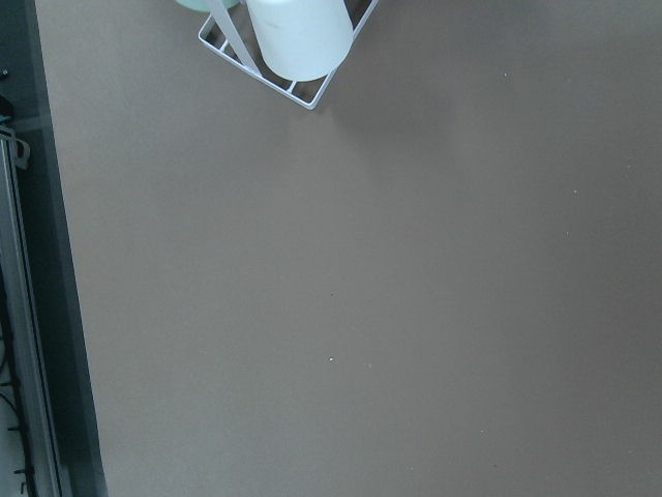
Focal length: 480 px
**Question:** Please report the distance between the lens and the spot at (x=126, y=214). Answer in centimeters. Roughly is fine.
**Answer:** approx. 48 cm

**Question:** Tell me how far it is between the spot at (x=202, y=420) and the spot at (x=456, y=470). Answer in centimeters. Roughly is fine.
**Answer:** approx. 25 cm

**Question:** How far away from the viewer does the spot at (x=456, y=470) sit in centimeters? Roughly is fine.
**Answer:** approx. 46 cm

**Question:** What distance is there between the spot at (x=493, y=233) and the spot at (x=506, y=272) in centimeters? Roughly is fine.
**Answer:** approx. 4 cm

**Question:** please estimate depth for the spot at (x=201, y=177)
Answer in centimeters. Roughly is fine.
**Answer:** approx. 48 cm

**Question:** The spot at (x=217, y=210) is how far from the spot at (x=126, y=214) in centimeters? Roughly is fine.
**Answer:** approx. 9 cm

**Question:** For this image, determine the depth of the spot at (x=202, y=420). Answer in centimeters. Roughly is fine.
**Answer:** approx. 48 cm

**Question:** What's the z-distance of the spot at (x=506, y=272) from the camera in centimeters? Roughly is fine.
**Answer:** approx. 46 cm

